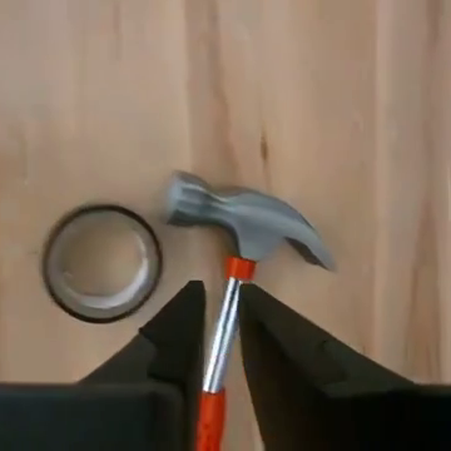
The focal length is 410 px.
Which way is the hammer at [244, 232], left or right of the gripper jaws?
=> Right.
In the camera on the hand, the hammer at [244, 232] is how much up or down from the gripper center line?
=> Up by 4 mm.
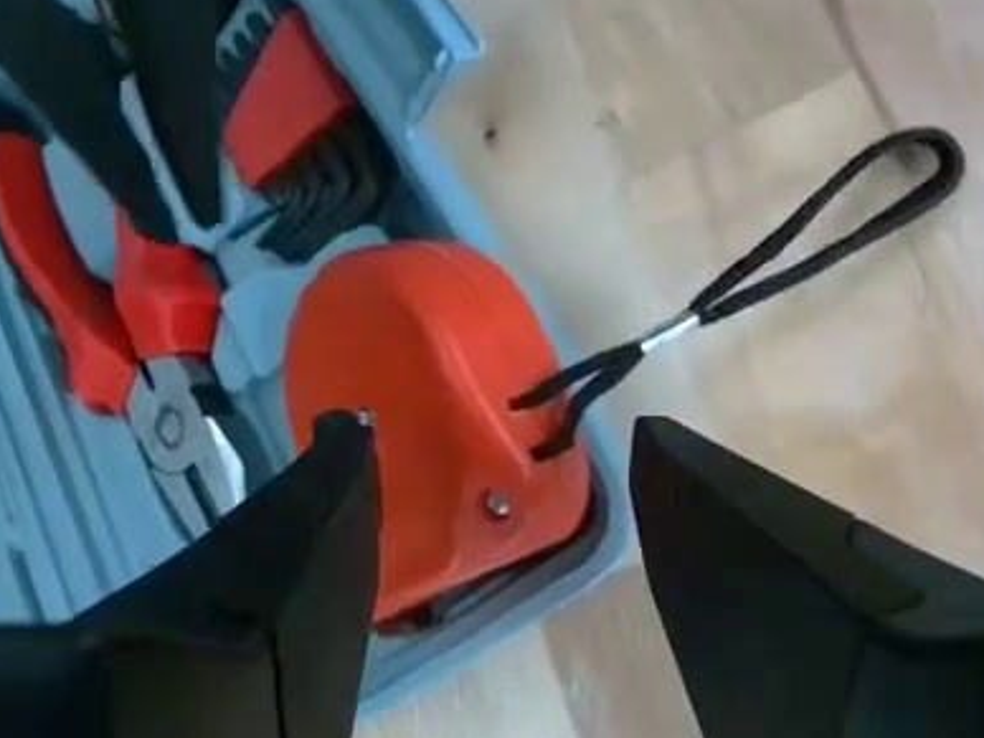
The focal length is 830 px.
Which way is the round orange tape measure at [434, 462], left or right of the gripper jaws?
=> Left.
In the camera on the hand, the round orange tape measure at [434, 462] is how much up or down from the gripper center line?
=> Down by 7 mm.
